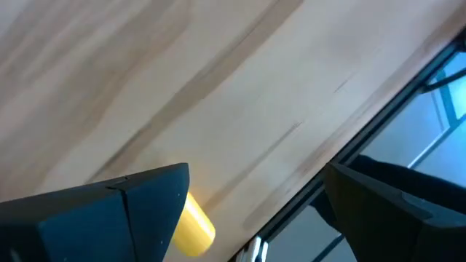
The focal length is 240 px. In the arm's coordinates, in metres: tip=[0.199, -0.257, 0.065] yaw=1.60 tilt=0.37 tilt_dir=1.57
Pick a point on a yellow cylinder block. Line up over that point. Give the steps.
Yellow cylinder block: at (193, 237)
Spot straight below the gripper: (214, 127)
Gap right in the picture ≈ -0.026 m
Gap up in the picture ≈ -0.066 m
Picture right, in the arm's axes = (cos(yaw), sin(yaw)) = (cos(1.60), sin(1.60)) = (-0.029, 1.000)
Picture up, in the arm's axes = (-sin(yaw), cos(yaw)) = (-1.000, -0.029)
Move = gap right · picture right + gap up · picture up = -0.026 · (-0.029, 1.000) + (-0.066) · (-1.000, -0.029) = (0.067, -0.024) m
Target = tip + move = (0.199, -0.257) + (0.067, -0.024) = (0.266, -0.281) m
Length of the move = √(0.067² + (-0.024)²) = 0.071 m
Already lined up (within 0.02 m)? 0.071 ≥ 0.02, so no
